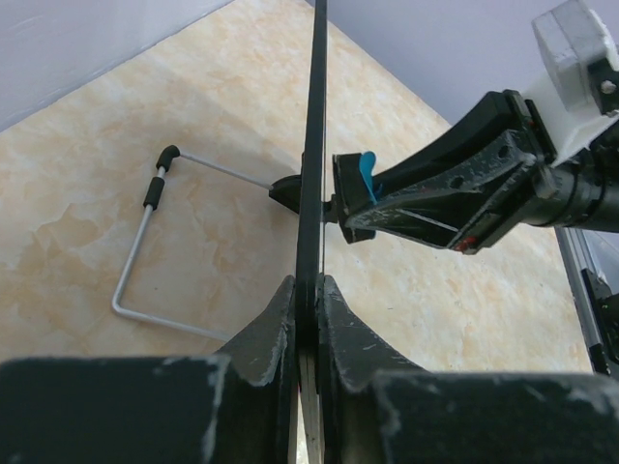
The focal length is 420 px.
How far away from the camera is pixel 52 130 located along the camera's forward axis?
0.992 feet

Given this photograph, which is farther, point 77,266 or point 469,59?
point 469,59

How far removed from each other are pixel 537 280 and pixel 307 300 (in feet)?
2.09

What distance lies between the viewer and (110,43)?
0.35 metres

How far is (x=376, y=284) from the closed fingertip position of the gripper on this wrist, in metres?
0.28

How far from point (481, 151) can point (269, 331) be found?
0.22 meters

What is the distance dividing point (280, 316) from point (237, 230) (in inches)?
10.08

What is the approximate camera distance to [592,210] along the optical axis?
27.9 cm

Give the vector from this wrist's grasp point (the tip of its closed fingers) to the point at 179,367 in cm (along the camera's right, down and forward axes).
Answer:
(-1.0, -0.8, -11.6)

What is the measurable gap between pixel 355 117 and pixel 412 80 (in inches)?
13.05

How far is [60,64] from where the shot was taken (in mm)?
306

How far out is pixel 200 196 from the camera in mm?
349

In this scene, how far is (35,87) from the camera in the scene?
29.3 centimetres

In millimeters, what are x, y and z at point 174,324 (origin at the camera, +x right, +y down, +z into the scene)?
(-89, 61, 275)

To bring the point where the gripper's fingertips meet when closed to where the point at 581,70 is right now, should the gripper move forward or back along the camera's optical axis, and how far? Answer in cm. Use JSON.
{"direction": "forward", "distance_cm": 4.9}

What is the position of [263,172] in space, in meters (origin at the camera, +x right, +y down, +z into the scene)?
(-0.046, -0.059, 0.413)

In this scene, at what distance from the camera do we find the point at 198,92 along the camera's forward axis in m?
0.42

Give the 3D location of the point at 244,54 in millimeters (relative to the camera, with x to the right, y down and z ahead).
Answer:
(-81, -220, 515)

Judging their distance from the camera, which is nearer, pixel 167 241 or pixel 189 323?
pixel 189 323

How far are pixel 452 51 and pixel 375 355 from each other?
2.797 ft

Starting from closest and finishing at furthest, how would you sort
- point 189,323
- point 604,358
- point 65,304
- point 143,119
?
point 65,304, point 189,323, point 143,119, point 604,358

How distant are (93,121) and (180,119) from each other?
3.15 inches

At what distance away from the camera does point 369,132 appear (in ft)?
1.95

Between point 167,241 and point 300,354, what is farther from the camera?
point 167,241

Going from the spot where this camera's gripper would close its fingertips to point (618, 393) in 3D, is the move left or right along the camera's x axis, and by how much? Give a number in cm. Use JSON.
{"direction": "right", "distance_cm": 2.5}

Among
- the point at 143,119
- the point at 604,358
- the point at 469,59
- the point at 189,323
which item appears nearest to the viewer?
the point at 189,323

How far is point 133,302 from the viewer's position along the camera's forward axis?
0.880 feet
